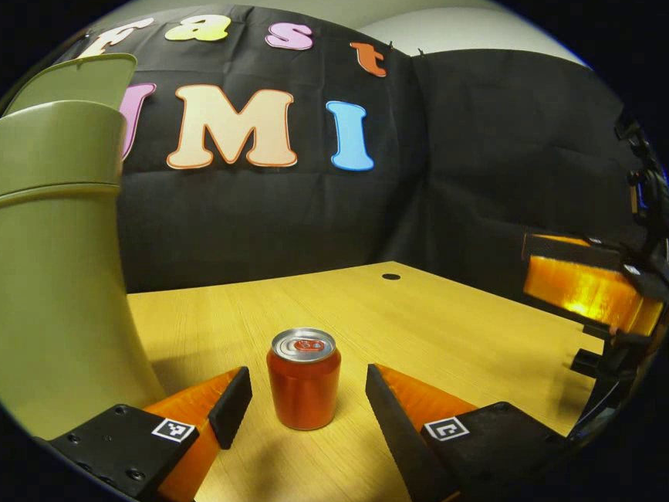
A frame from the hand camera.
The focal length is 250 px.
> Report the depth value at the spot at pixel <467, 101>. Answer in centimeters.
74 cm
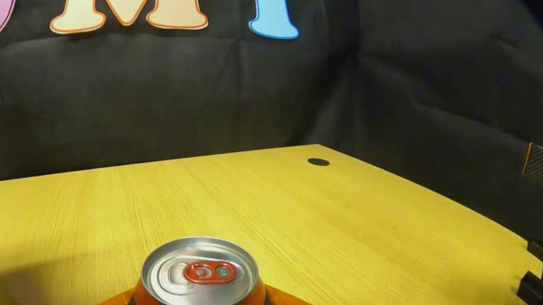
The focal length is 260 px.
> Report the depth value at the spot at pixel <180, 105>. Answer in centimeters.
55 cm
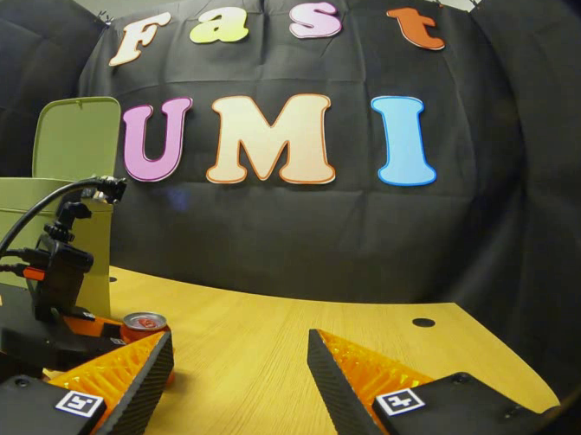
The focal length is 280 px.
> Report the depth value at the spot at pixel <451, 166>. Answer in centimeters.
69 cm
